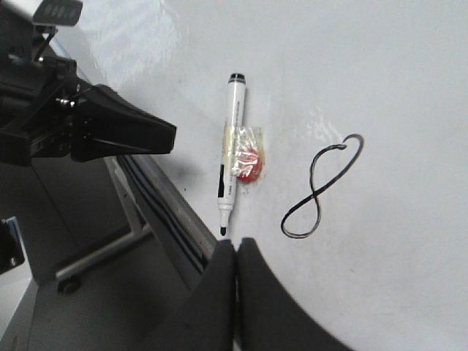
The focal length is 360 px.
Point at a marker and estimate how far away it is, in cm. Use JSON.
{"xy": [236, 84], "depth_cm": 32.1}
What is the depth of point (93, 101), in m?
0.260
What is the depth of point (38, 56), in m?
0.270
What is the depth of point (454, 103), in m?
0.217
